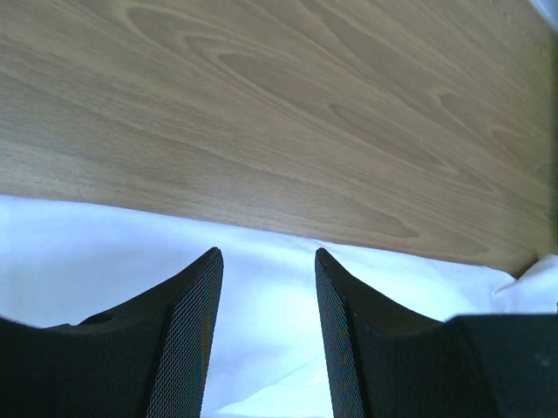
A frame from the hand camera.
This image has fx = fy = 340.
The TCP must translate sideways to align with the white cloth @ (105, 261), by 8.7 cm left.
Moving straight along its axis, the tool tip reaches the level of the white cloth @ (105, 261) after 1.5 cm.
